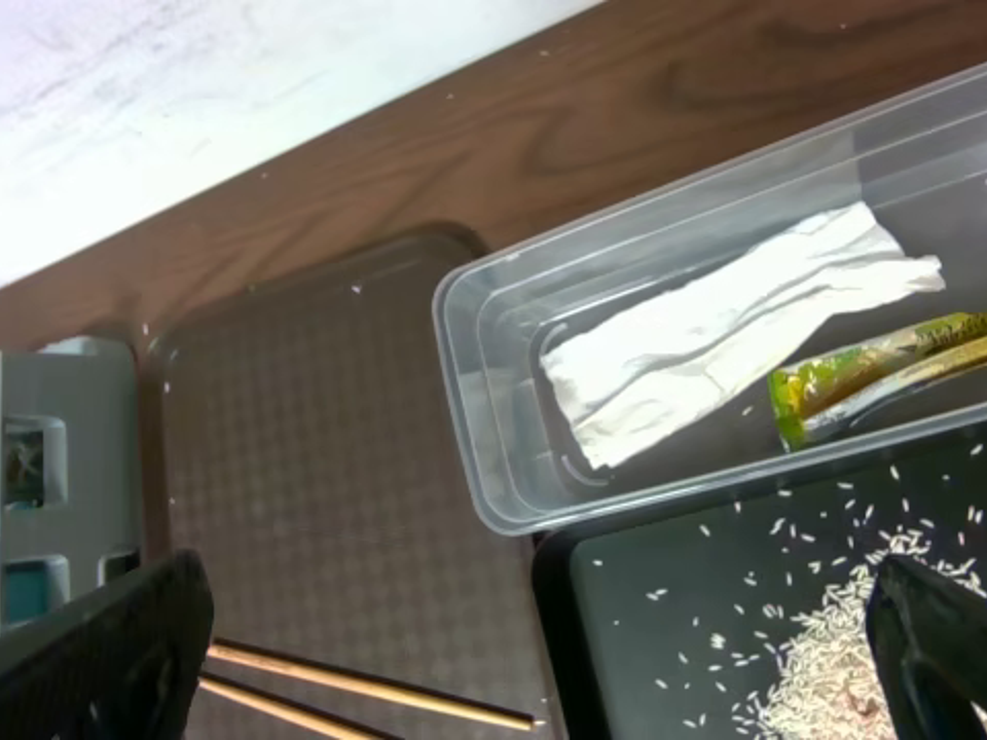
**Q: lateral offset of the black tray located at (622,556) from the end effector's fingertips. Use a full sentence.**
The horizontal offset in the image from the tool tip to the black tray located at (622,556) is 5.0 cm right.

**Would a 30 cm advance of the TCP along its approach vector fall short of the black tray located at (622,556)?**
No

